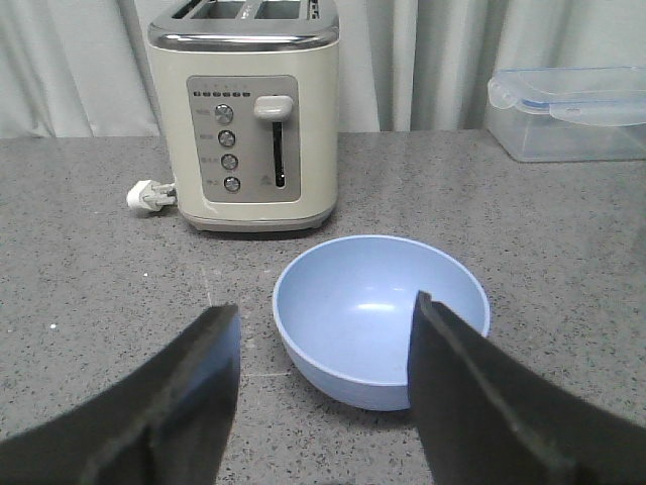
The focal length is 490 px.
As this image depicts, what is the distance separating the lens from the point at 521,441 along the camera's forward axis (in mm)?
68

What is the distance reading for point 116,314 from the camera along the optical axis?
37.5 cm

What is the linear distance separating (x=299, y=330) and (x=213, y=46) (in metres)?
0.209

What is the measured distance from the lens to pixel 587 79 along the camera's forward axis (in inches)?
25.05

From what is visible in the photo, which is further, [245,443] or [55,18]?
[55,18]

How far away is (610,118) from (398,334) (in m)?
0.373

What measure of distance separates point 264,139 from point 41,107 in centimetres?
41.0

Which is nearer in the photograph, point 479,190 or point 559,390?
point 559,390

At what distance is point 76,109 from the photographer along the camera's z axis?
64.2 centimetres

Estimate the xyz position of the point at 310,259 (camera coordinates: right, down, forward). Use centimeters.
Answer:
(-0.9, 2.8, 34.9)

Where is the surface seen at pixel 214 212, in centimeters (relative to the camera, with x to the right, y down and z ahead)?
(-9.5, -0.6, 43.2)

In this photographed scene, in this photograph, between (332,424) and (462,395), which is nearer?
(462,395)

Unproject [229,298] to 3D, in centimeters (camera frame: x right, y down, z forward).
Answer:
(-7.4, 6.2, 39.0)

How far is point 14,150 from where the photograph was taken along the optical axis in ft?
2.045

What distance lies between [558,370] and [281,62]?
0.286 metres

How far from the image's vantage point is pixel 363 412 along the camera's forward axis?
30.4 centimetres

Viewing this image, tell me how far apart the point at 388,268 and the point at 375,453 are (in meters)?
0.130

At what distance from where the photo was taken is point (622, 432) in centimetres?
6.6

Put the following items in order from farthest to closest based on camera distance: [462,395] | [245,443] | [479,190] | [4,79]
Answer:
1. [4,79]
2. [479,190]
3. [245,443]
4. [462,395]

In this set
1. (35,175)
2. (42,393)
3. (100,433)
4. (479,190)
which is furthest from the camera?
(35,175)

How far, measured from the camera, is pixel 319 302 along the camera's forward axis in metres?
0.355

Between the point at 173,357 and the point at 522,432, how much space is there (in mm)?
58

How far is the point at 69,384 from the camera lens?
1.057ft
